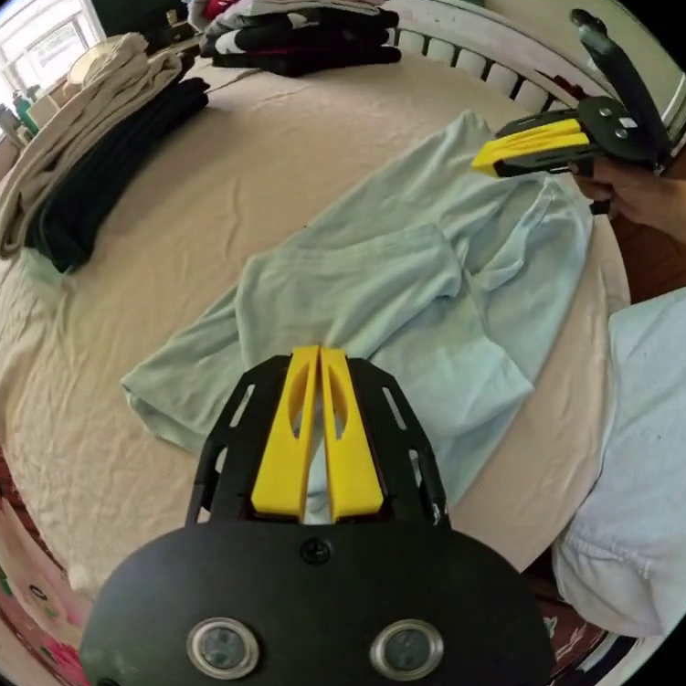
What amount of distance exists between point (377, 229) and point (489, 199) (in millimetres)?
154

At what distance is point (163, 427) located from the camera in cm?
15.1

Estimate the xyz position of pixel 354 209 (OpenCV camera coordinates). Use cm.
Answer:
(1.3, -12.2, 21.9)

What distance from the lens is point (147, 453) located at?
0.496 feet

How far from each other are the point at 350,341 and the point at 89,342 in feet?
0.806

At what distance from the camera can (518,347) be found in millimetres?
196

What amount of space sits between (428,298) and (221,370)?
0.158 m

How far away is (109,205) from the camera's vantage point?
20.3cm

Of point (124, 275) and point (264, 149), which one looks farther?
point (264, 149)

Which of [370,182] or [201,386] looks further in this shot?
[370,182]

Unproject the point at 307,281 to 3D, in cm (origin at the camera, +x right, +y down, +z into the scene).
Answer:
(-2.6, -4.5, 18.5)

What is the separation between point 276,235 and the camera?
21.1 centimetres

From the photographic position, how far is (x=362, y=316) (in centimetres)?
17.9

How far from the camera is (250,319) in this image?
0.170m

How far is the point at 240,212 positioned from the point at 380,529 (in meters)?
0.260

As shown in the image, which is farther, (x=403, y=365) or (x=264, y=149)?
(x=264, y=149)

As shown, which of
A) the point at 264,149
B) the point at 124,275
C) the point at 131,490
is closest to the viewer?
the point at 131,490

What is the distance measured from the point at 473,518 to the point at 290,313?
0.213 m

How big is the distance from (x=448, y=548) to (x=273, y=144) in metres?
0.367

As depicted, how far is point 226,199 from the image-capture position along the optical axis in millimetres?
220

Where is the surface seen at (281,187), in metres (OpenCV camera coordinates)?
(-0.059, -0.158, 0.229)

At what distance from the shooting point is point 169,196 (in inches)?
8.61

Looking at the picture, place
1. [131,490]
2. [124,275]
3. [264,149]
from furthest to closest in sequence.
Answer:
[264,149], [124,275], [131,490]
